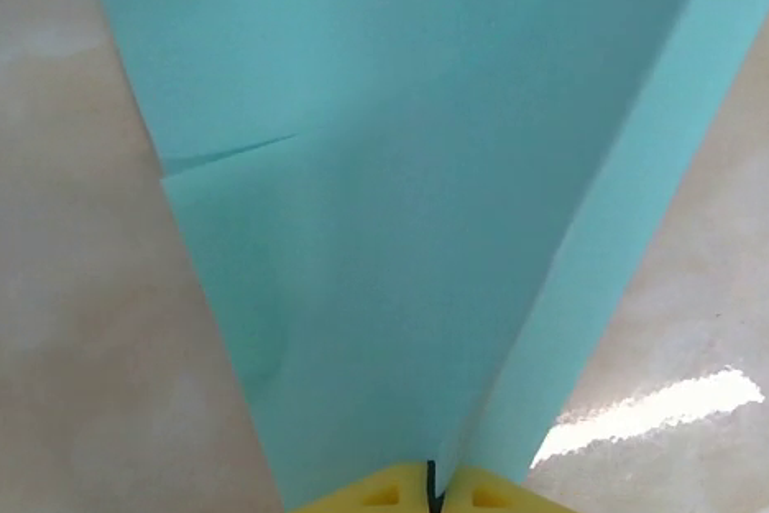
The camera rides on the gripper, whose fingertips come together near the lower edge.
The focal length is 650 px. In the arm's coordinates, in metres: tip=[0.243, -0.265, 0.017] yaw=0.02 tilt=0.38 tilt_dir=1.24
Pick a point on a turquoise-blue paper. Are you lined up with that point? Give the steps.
Turquoise-blue paper: pixel (429, 89)
Spot straight below the gripper: (431, 483)
Error right in the image: about -0.002 m
Error up in the image: about 0.058 m
Image right, in the arm's axes = (cos(yaw), sin(yaw)) = (cos(0.02), sin(0.02)) = (1.000, 0.020)
Image up, in the arm's axes = (-sin(yaw), cos(yaw)) = (-0.020, 1.000)
Move = error right * image right + error up * image up = -0.002 * (1.000, 0.020) + 0.058 * (-0.020, 1.000) = (-0.003, 0.058) m
Goal = tip + move = (0.243, -0.265) + (-0.003, 0.058) = (0.240, -0.207) m
Length of the move = sqrt((-0.003)^2 + 0.058^2) = 0.058 m
Lined up (within 0.02 m)? 0.058 >= 0.02, so no
